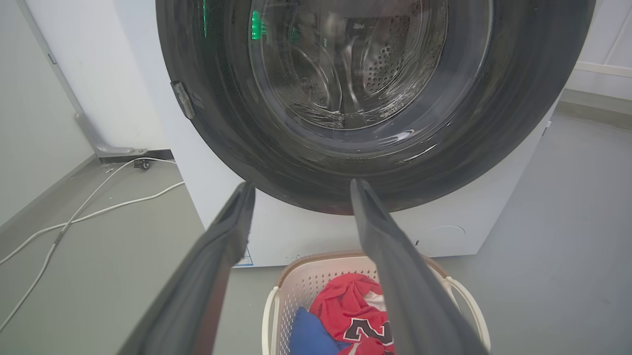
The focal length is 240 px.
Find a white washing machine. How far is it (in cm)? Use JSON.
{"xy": [306, 232], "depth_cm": 49.9}
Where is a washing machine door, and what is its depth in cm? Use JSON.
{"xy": [316, 167], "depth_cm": 37.8}
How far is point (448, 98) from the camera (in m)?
0.359
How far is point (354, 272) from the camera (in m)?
0.474
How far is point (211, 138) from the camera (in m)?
0.337
